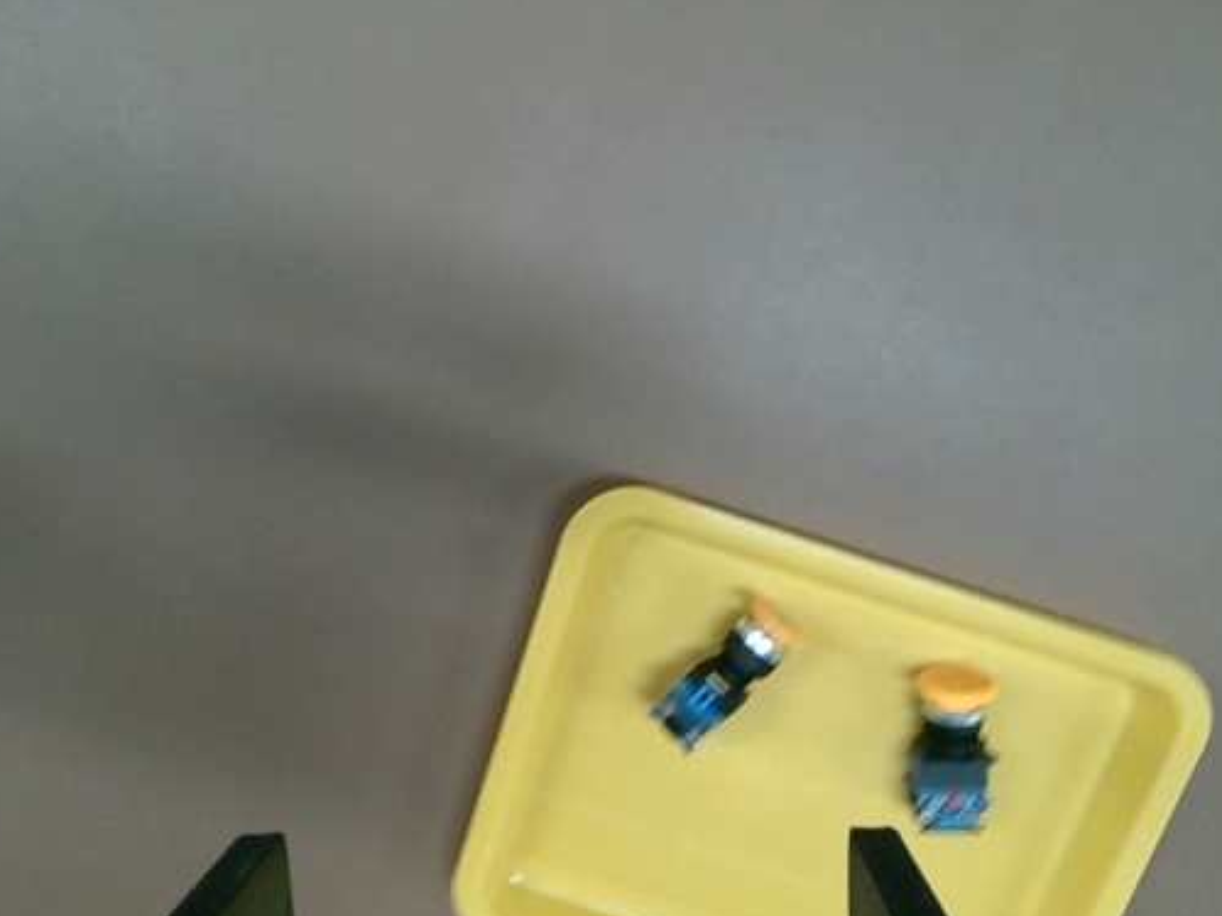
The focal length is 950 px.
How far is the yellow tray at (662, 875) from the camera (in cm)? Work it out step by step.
Real span ~ 33.2 cm
Edges: (509, 699), (1127, 897)
Span in the image = sqrt((1127 - 509)**2 + (897 - 699)**2) = 649 px
Depth = focal length * real span / span in the image = 950 * 33.2 / 649 = 48.6 cm
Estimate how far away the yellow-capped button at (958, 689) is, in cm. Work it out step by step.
Real span ~ 3.7 cm
Edges: (917, 689), (995, 689)
Span in the image = 995 - 917 = 78 px
Depth = focal length * real span / span in the image = 950 * 3.7 / 78 = 45.1 cm
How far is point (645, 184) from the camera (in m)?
0.444
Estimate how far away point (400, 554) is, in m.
0.485
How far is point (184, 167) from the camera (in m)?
0.452
